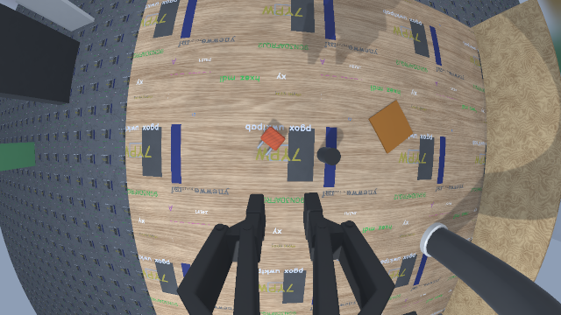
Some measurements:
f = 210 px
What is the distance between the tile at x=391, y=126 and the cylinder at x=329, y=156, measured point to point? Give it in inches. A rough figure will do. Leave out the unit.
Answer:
7
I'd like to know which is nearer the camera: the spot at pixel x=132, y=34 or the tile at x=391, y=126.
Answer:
tile at x=391, y=126
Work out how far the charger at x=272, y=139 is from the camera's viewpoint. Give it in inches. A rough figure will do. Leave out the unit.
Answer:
14
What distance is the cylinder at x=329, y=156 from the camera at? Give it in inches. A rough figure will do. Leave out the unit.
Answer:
13
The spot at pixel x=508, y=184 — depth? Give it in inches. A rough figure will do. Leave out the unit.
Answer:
13
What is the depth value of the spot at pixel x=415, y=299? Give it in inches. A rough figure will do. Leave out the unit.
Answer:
17
